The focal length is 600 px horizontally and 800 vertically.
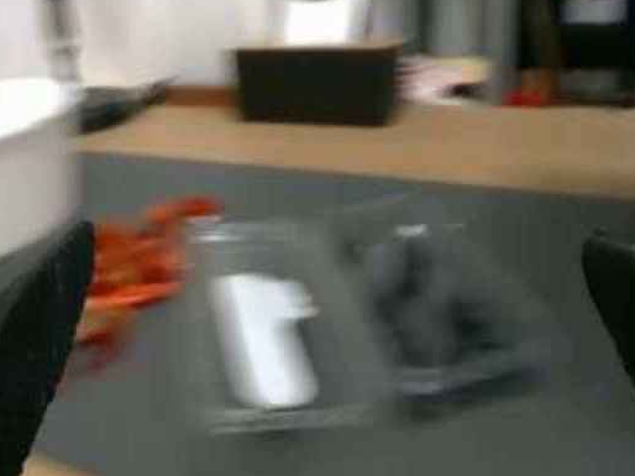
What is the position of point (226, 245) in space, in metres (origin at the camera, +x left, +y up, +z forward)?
(0.078, -0.005, 0.504)

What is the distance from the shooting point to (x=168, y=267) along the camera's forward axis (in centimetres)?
48.2

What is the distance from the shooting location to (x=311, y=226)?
0.529 m

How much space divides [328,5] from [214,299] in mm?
500

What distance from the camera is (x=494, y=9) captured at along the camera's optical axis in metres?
2.119

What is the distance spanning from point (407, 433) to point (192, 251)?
0.236 m

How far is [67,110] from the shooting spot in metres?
0.573

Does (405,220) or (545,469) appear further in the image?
(405,220)

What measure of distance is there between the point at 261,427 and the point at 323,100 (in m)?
0.508

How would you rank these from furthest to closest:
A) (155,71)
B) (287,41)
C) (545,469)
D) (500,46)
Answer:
(500,46) → (155,71) → (287,41) → (545,469)

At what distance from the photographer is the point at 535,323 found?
0.413m

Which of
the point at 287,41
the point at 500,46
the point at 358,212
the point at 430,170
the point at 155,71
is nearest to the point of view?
the point at 358,212

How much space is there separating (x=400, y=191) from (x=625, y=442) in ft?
1.064

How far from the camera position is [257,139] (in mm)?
784

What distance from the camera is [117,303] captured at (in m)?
0.452

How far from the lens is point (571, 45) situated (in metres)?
2.532

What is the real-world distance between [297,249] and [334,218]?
1.53 inches

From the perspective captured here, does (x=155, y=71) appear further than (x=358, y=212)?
Yes

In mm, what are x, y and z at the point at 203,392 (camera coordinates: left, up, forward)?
(73, -73, 376)

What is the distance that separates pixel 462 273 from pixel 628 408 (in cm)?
14.5

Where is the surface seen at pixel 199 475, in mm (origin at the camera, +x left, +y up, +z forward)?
(65, -96, 323)

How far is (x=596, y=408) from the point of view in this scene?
0.346m
